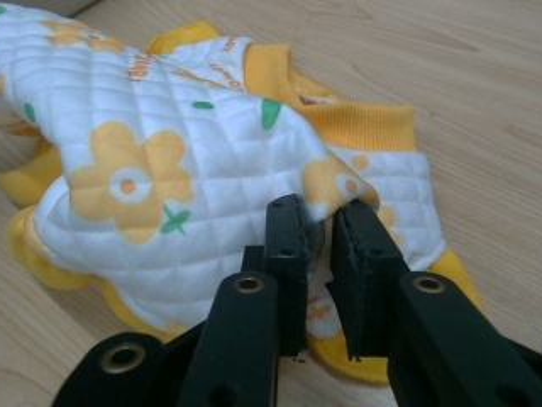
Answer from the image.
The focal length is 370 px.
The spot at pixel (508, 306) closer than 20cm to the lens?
Yes
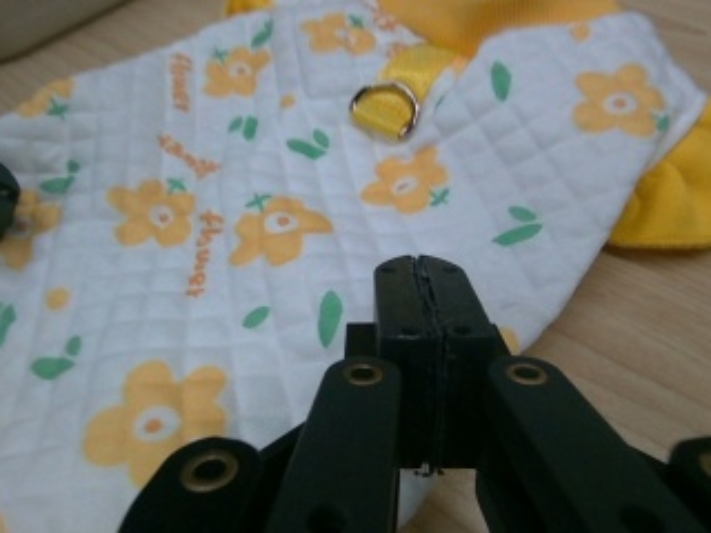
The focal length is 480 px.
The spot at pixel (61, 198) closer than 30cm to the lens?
Yes
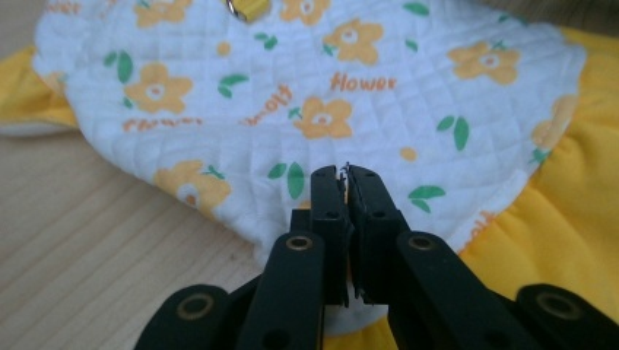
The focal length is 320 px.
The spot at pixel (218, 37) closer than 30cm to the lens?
Yes
